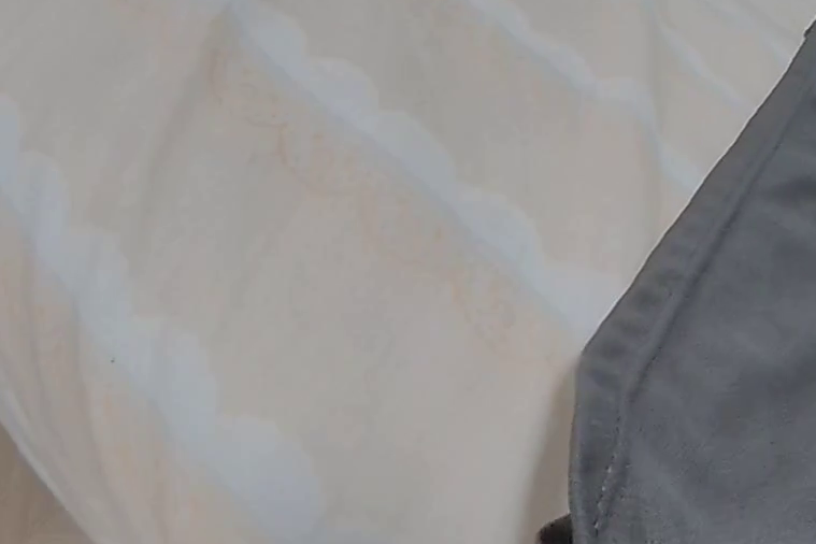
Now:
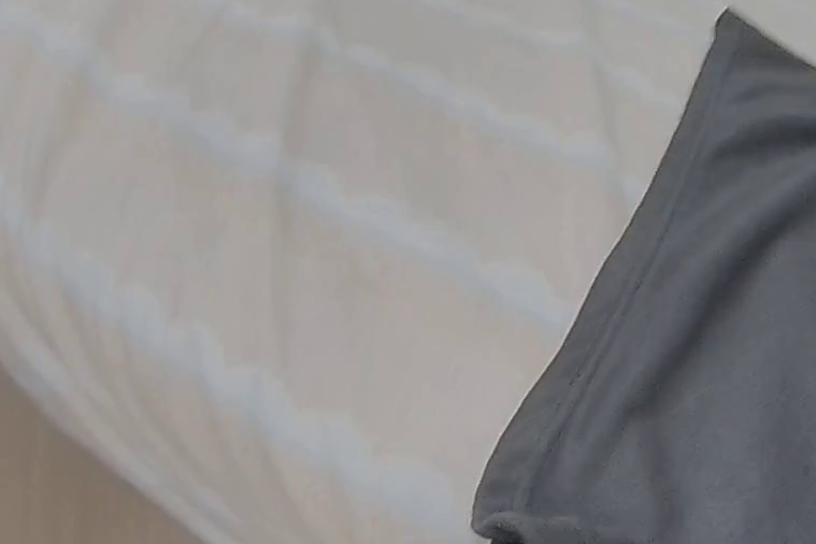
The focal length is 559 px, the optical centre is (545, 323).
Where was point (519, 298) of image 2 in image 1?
[498, 240]
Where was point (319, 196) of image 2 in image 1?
[271, 45]
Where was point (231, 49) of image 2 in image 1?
out of view
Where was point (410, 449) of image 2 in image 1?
[276, 410]
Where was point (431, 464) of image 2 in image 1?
[302, 441]
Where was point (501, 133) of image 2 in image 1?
[525, 49]
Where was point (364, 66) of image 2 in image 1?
out of view
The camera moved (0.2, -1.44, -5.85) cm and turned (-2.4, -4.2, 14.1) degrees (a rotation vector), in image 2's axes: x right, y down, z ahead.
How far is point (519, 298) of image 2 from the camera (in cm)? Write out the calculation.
Same point in image 1: (498, 240)
Lens distortion: small
Corrected for the turn = (498, 240) rotated by (2.4, 4.2, -14.1) degrees = (517, 226)
Parallax in y = 226 − 298 = -72 px
Pixels from centre = 226 − 323 = -97 px
Depth = (focal length × move down − pixels from centre × move ahead) ÷ parallax = (559 × (-1.44) − (-97) × (-5.85)) ÷ (-72) = (-804.96 − 567.45) ÷ (-72) = -1372.41 ÷ (-72) = 19.1 cm
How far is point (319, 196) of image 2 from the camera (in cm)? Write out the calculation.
Same point in image 1: (271, 45)
Lens distortion: too large to triangulate
Depth ≈ 19.2 cm
